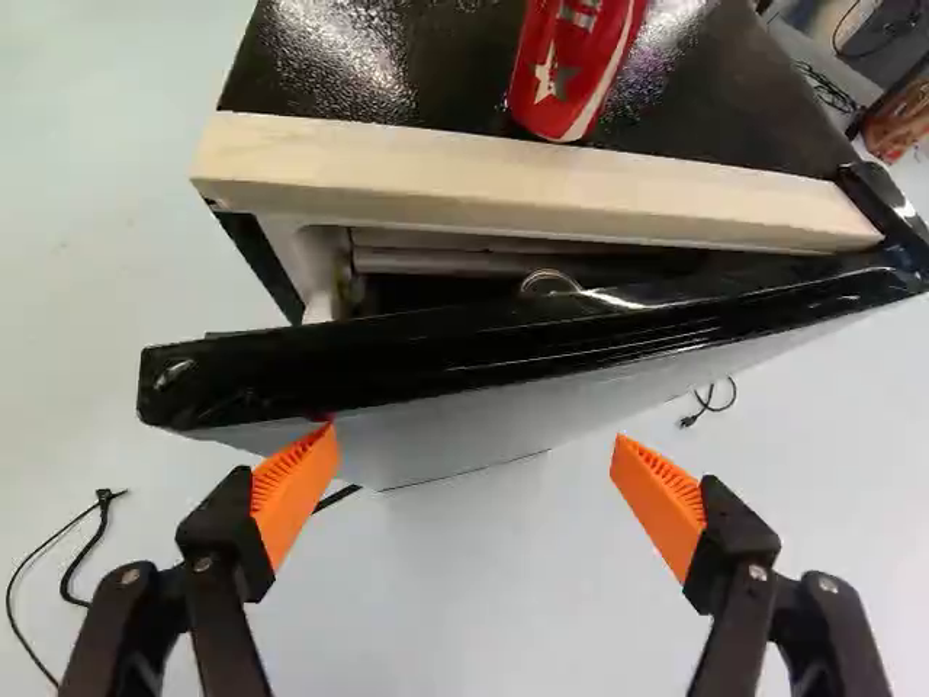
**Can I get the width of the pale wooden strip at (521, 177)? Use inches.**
2.3 inches.

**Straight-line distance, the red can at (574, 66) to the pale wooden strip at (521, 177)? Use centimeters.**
5.8 centimeters.

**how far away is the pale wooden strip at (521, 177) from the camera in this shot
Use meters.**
0.207 meters.

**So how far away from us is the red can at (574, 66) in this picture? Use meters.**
0.178 meters.

